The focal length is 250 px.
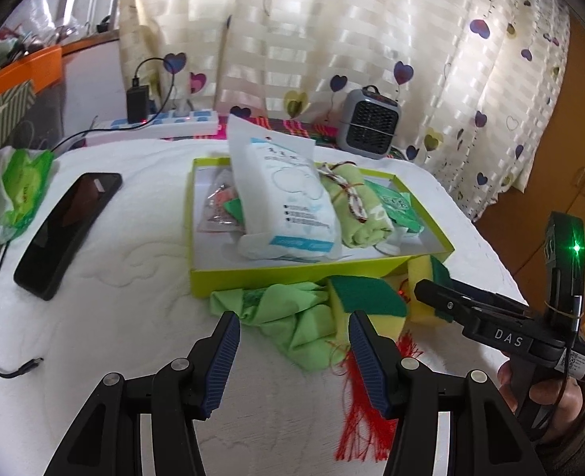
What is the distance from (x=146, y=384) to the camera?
62mm

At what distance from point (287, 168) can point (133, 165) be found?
221 mm

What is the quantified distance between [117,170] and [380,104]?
0.45m

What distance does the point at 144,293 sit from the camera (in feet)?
0.54

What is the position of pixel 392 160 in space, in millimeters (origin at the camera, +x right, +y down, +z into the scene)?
(214, -168, 481)

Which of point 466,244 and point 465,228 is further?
point 465,228

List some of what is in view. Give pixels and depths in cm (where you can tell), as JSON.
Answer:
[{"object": "green tissue pack", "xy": [14, 193]}, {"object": "green cloth", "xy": [293, 321], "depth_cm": 16.8}, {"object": "red tassel", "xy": [361, 417], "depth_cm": 13.5}, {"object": "black phone", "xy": [66, 233]}, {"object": "small grey heater", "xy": [369, 121], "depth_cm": 41.6}, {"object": "power strip", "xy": [162, 125], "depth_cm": 35.0}]

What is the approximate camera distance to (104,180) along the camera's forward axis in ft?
0.70

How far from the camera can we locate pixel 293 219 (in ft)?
0.57

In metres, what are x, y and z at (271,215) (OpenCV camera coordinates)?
(-0.015, -0.016, 0.168)

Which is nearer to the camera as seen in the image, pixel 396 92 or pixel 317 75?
pixel 317 75

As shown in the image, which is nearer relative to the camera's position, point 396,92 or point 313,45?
point 313,45

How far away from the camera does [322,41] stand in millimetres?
388

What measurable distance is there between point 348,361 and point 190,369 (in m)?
0.13

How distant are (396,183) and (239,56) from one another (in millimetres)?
367

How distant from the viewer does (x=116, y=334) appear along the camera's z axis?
134 millimetres

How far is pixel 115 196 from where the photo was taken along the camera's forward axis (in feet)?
0.71

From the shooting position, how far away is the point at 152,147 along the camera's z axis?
0.31 metres
